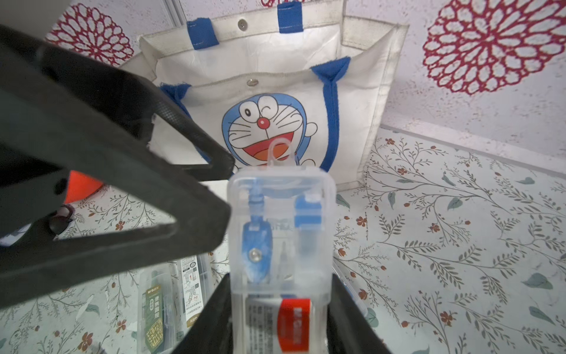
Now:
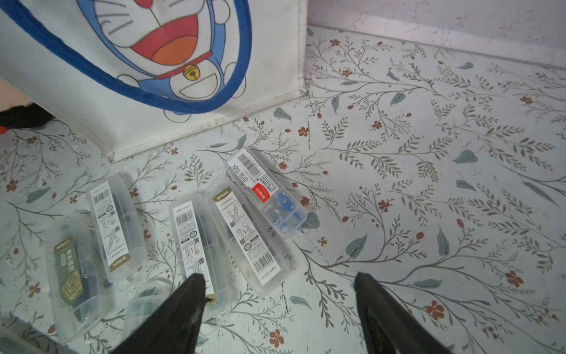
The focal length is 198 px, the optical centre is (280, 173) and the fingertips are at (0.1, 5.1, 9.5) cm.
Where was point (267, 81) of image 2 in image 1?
[332, 173]
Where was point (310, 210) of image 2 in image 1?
[368, 305]
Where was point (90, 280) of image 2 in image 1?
[169, 331]
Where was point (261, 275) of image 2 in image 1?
out of view
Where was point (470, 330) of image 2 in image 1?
out of view
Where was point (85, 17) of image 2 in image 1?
[221, 130]
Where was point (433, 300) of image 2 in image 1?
out of view
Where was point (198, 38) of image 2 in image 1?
[290, 145]
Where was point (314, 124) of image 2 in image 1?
[371, 215]
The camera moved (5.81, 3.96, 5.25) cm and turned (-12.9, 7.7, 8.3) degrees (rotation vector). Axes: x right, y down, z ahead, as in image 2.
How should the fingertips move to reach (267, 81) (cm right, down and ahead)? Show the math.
Same point in image 1: (332, 173)
Lens distortion: small, but non-square pixels can throw off triangulation
Depth ≈ 29.3 cm
Right of the camera ≈ -1.9 cm
Down from the camera ≈ -12.7 cm
From the fingertips = (right, down, depth) − fingertips = (-1.9, -12.7, 29.3) − (0.1, 5.1, 9.5) = (-2.0, -17.8, 19.8) cm
Between the fingers? no
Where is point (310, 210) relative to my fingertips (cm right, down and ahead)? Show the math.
Same point in image 1: (368, 305)
Lens distortion: small
Without the rotation = (368, 305) rotated by (12.9, -7.7, -8.3) degrees = (343, 234)
Disparity in x = 343 − 310 = 33 px
Pixels from centre = 343 − 280 = 63 px
Depth = (focal length × move right − pixels from centre × move ahead) / disparity = (198 × 5.81 − 63 × 5.25) / 33 = (1150.38 − 330.75) / 33 = 819.63 / 33 = 24.8 cm
Right of the camera ≈ 3.8 cm
Down from the camera ≈ 4.3 cm
From the fingertips = (right, down, depth) − fingertips = (3.8, 4.3, 24.8) − (0.1, 5.1, 9.5) = (3.7, -0.8, 15.3) cm
Between the fingers? no
